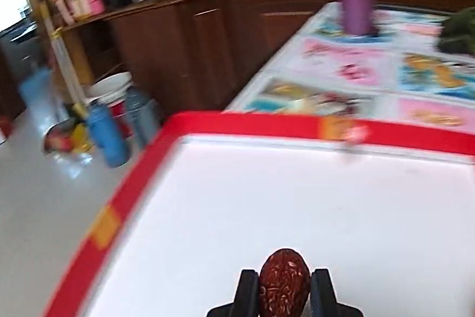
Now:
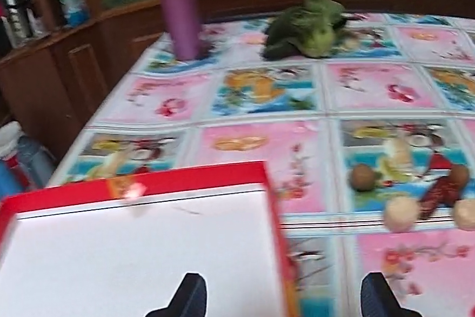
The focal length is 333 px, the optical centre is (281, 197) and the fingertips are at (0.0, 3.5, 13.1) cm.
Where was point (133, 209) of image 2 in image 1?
[340, 154]
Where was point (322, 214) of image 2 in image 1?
out of view
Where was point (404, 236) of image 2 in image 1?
out of view
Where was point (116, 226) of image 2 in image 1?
[322, 167]
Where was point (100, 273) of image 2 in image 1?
[309, 211]
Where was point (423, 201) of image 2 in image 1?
out of view
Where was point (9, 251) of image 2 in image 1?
[170, 172]
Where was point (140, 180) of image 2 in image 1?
[365, 125]
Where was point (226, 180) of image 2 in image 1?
[447, 147]
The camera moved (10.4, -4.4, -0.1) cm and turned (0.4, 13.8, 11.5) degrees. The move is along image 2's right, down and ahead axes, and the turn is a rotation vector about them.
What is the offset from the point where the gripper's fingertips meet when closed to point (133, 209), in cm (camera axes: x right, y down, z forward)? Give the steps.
Same point in image 1: (340, 154)
Lens distortion: too large to triangulate
Estimated depth ≈ 26.4 cm
Right of the camera ≈ -12.7 cm
Down from the camera ≈ 1.1 cm
From the fingertips = (right, down, depth) − fingertips = (-12.7, 1.1, 26.4) − (0.0, 3.5, 13.1) = (-12.7, -2.4, 13.3) cm
Between the fingers? no
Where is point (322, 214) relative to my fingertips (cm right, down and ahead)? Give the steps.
Same point in image 1: out of view, so can't triangulate
Estimated depth ≈ 25.7 cm
Right of the camera = (x − centre x) × depth / focal length = (322 − 281) × 25.7 / 333 = 3.2 cm
Down from the camera = (y − centre y) × depth / focal length = (214 − 197) × 25.7 / 333 = 1.3 cm
From the fingertips = (right, down, depth) − fingertips = (3.2, 1.3, 25.7) − (0.0, 3.5, 13.1) = (3.2, -2.2, 12.6) cm
Between the fingers? no
